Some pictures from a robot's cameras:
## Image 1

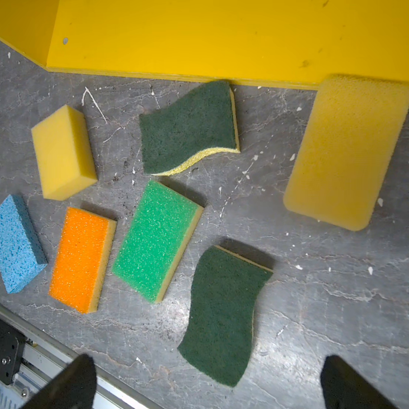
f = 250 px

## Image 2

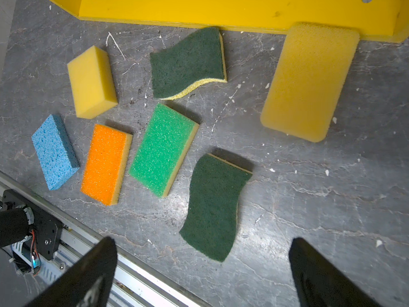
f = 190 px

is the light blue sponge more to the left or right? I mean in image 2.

left

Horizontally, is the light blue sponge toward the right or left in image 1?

left

